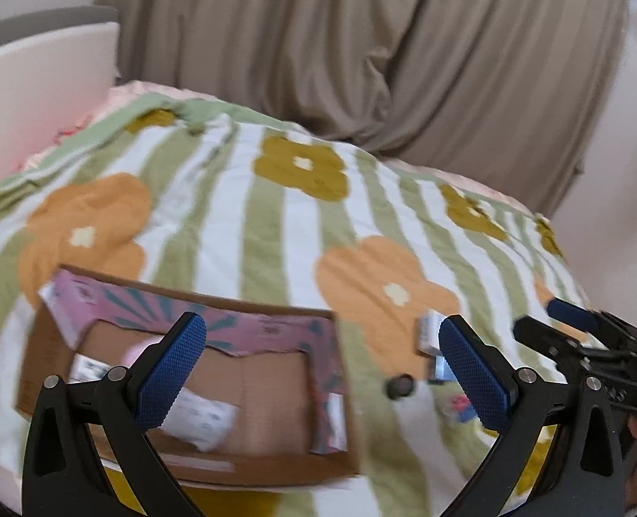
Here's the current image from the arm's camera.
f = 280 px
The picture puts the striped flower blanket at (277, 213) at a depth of 51 cm.
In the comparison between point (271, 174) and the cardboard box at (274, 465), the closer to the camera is the cardboard box at (274, 465).
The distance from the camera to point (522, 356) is 45 cm.
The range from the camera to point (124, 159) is 40 cm.
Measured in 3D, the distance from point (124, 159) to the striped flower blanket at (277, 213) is 32 cm.
